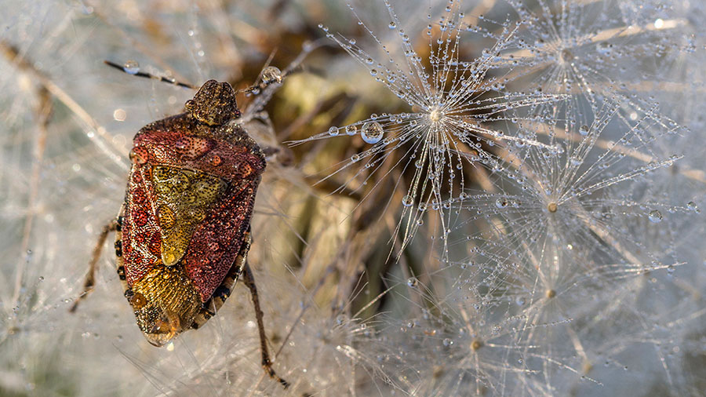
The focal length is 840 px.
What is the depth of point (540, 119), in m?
0.036
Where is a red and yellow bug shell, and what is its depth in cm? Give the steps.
Position in the image: (187, 210)
Edge pixels: (154, 342), (217, 83)
Span in the image = sqrt((217 - 154)**2 + (342 - 83)**2) = 267 px
Actual span ~ 1.1 cm
Distance = focal length * actual span / span in the image = 840 * 1.1 / 267 = 3.5 cm
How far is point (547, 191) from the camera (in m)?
0.038
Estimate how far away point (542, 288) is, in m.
0.040
